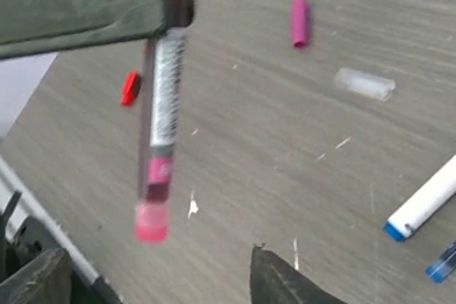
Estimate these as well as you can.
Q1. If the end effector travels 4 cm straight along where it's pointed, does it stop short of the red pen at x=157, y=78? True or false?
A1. False.

